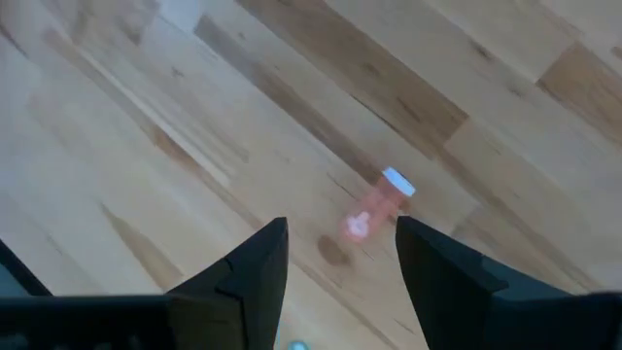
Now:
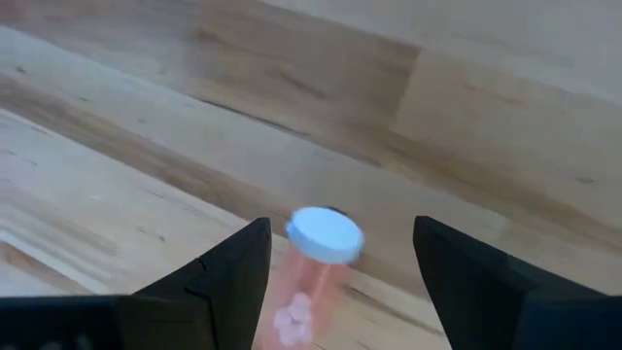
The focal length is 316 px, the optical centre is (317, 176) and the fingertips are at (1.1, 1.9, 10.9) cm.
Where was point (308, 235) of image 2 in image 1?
[387, 178]
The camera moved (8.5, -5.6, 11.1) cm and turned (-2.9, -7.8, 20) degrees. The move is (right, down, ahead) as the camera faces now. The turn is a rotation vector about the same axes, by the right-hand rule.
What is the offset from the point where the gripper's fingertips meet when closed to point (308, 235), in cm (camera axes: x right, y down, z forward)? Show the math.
Match in image 1: (387, 178)
Lens distortion: small
Corrected for the turn = (387, 178) rotated by (2.9, 7.8, -20) degrees = (427, 129)
Shift in x = 427 - 308 = 119 px
Pixels from centre = 427 - 317 = 110 px
Depth = (focal length · move right - pixels from centre · move ahead) / shift = (316 · 8.5 - 110 · 11.1) / 119 = (2686 - 1221) / 119 = 1465 / 119 = 12.3 cm
Right of the camera = (x - centre x) · depth / focal length = (308 - 317) · 12.3 / 316 = -0.4 cm
Down from the camera = (y - centre y) · depth / focal length = (235 - 176) · 12.3 / 316 = 2.3 cm
From the fingertips = (right, down, depth) - fingertips = (-0.4, 2.3, 12.3) - (1.1, 1.9, 10.9) = (-1.5, 0.4, 1.4) cm
Would the fingertips close on that exact spot? maybe
